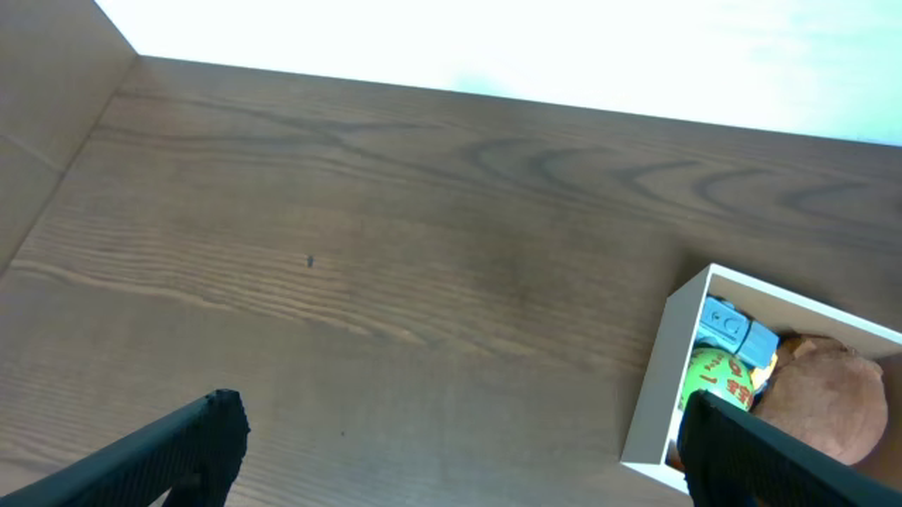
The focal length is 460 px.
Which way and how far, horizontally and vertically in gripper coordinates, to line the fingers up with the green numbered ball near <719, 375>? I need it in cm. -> 22.6 cm to the right, 19.1 cm down
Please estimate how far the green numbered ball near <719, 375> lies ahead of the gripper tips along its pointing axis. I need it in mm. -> about 232 mm
